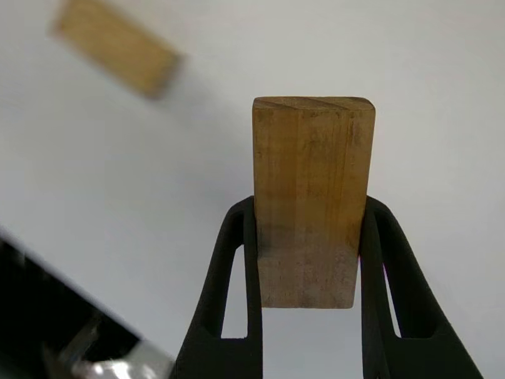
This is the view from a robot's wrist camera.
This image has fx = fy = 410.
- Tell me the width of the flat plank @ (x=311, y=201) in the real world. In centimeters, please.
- The flat plank @ (x=311, y=201) measures 3 cm across.
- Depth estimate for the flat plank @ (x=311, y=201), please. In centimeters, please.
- The depth of the flat plank @ (x=311, y=201) is 12 cm.
